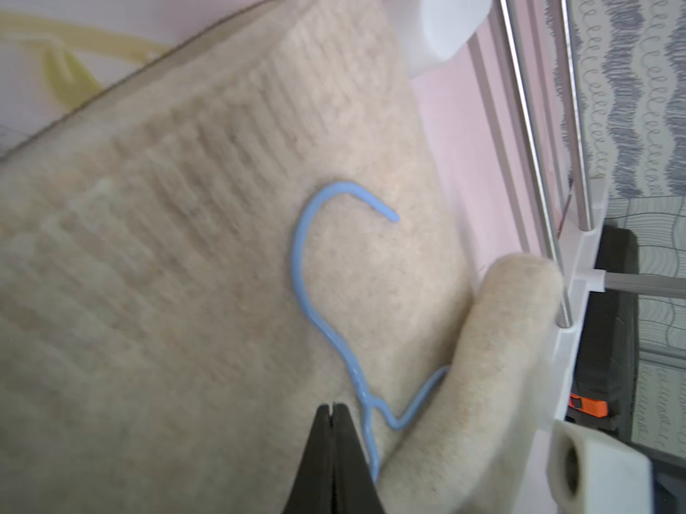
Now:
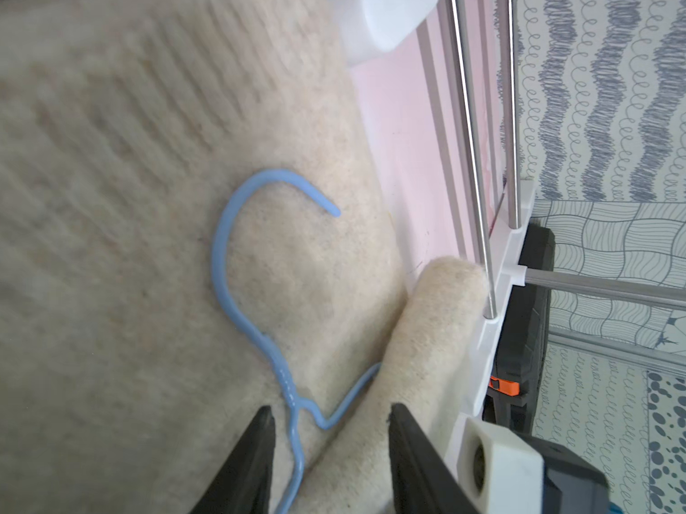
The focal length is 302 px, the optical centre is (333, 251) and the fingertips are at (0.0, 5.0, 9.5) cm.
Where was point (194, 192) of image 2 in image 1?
[292, 193]
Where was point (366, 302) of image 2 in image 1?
[433, 297]
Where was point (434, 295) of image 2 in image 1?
[503, 291]
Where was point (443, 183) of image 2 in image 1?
[502, 184]
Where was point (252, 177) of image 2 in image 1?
[332, 182]
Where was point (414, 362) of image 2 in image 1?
[489, 354]
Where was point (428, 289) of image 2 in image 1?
[496, 286]
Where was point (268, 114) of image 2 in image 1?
[345, 127]
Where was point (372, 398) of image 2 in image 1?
[448, 389]
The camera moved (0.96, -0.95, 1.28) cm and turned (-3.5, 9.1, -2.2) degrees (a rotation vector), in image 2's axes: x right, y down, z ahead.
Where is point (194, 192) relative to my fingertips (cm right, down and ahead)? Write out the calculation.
Same point in image 1: (292, 193)
Lens distortion: small
Corrected for the turn = (292, 193) rotated by (3.5, -9.1, 2.2) degrees = (243, 169)
Disparity in x = 243 - 194 = 49 px
Pixels from centre = 243 - 333 = -90 px
Depth = (focal length * move right - pixels from centre * move ahead) / disparity = (302 * 0.96 - (-90) * 1.28) / 49 = (289.92 - (-115.2)) / 49 = 405.12 / 49 = 8.3 cm
Right of the camera = (x - centre x) * depth / focal length = (194 - 333) * 8.3 / 302 = -3.8 cm
Down from the camera = (y - centre y) * depth / focal length = (192 - 251) * 8.3 / 302 = -1.6 cm
Offset = (right, down, depth) - fingertips = (-3.8, -1.6, 8.3) - (0.0, 5.0, 9.5) = (-3.8, -6.6, -1.2) cm
Between the fingers? no
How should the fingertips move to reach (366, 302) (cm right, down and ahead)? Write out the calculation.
Same point in image 1: (433, 297)
Lens distortion: small
Corrected for the turn = (433, 297) rotated by (3.5, -9.1, 2.2) degrees = (380, 280)
Disparity in y = 280 - 302 = -22 px
Pixels from centre = 280 - 251 = 29 px
Depth = (focal length * move down - pixels from centre * move ahead) / disparity = (302 * (-0.95) - 29 * 1.28) / (-22) = (-286.9 - 37.12) / (-22) = -324.02 / (-22) = 14.7 cm
Right of the camera ~ 1.6 cm
Down from the camera ~ 2.3 cm
Offset = (right, down, depth) - fingertips = (1.6, 2.3, 14.7) - (0.0, 5.0, 9.5) = (1.6, -2.7, 5.2) cm
Between the fingers? no
